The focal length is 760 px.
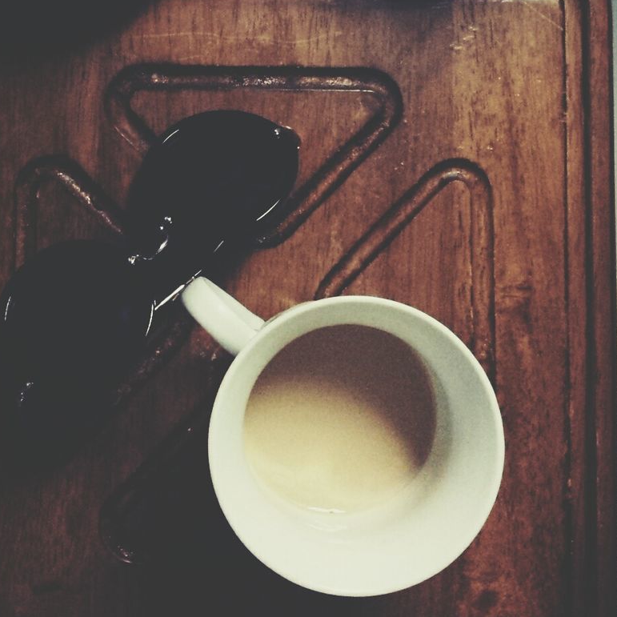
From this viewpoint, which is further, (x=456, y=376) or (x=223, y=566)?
(x=223, y=566)

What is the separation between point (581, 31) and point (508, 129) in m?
0.07

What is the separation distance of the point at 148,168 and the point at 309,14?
0.13 m

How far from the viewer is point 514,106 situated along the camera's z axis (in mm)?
440

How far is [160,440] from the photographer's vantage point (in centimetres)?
43

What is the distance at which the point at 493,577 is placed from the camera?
46 centimetres

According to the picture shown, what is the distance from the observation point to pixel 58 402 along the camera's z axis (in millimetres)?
418

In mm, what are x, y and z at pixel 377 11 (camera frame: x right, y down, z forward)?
(39, -169, 428)

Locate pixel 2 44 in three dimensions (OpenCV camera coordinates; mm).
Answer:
(-173, -149, 405)

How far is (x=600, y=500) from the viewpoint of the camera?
455mm

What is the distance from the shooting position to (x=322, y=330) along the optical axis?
39cm

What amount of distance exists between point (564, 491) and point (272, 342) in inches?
8.4

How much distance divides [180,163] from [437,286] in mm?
162

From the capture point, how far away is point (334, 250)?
0.44 meters

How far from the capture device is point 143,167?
0.42 m

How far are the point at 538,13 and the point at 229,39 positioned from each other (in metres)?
0.18

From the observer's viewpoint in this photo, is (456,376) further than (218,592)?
No

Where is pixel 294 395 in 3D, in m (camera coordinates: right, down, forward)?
(-0.01, 0.05, 0.40)

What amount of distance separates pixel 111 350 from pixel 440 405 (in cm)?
18

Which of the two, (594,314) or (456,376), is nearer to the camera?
(456,376)

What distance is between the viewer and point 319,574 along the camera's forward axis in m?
0.36
